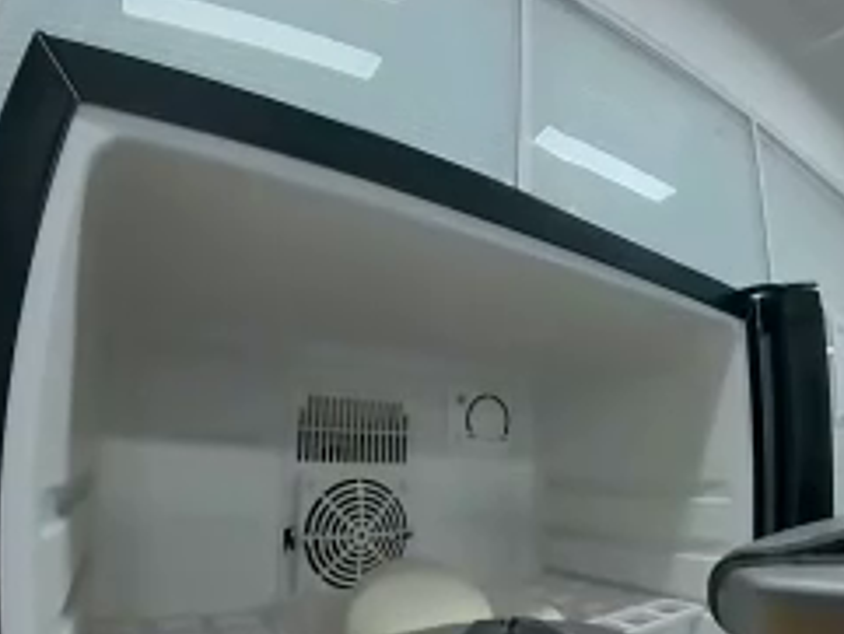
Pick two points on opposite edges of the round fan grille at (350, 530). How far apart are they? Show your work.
Real size ≈ 7.5 cm
Edge pixels: (305, 558), (398, 501)
Apparent size = sqrt((398 - 305)^2 + (558 - 501)^2) = 109 px
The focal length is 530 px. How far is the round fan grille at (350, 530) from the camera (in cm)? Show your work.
Distance from the camera = focal length * real size / apparent size = 530 * 7.5 / 109 = 36.5 cm
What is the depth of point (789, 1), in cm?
209.4
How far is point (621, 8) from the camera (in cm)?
147.6
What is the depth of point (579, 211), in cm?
122.2
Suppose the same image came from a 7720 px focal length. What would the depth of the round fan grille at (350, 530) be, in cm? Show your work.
Distance from the camera = focal length * real size / apparent size = 7720 * 7.5 / 109 = 531.2 cm
